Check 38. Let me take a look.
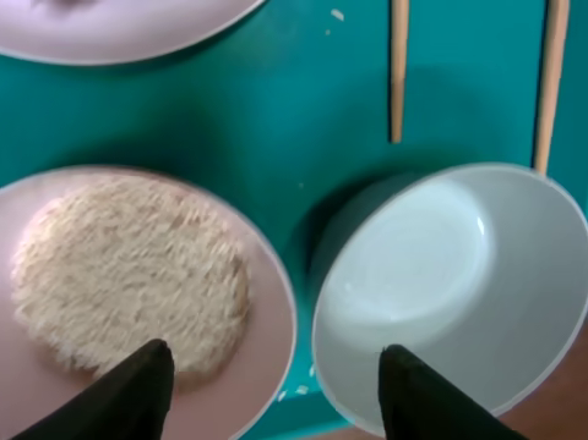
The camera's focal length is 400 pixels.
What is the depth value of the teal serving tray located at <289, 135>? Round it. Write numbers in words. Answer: Seven inches
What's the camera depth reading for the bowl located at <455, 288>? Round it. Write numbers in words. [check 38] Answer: Eight inches
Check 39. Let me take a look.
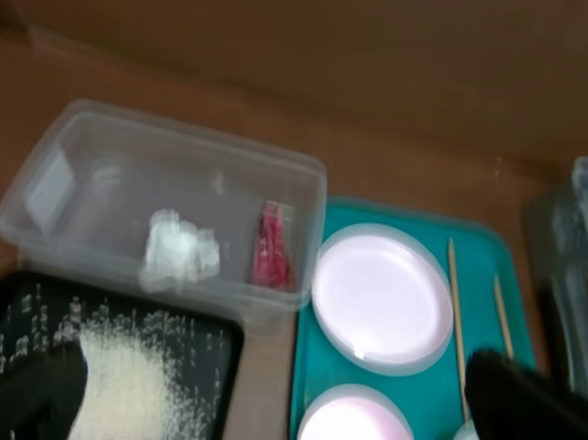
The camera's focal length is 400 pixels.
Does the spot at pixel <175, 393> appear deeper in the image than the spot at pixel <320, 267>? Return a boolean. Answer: False
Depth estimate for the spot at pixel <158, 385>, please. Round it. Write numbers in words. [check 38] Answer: Three inches
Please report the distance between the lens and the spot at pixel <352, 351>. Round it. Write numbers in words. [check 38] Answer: Eight inches
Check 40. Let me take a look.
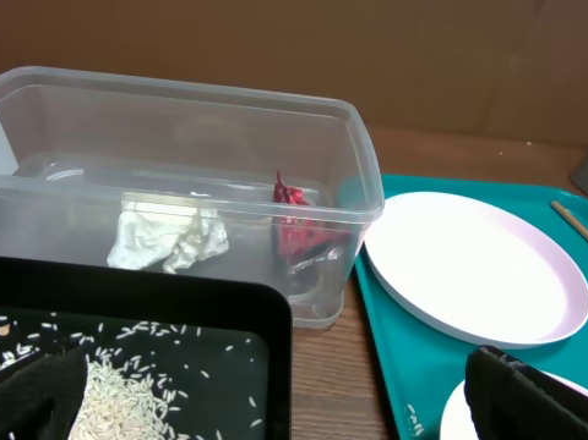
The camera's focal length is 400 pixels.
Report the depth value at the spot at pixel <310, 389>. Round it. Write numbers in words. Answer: Ten inches
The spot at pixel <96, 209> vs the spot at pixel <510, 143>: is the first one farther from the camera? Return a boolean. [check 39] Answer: False
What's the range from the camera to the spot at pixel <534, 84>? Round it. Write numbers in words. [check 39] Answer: Twenty-three inches
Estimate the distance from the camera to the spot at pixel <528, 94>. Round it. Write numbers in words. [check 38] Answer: Seven inches
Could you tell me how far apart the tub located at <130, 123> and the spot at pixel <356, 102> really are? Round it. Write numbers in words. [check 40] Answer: Thirteen inches
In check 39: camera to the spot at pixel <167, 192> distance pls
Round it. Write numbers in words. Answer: Twenty-one inches
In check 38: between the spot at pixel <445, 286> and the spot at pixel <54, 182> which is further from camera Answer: The spot at pixel <445, 286>
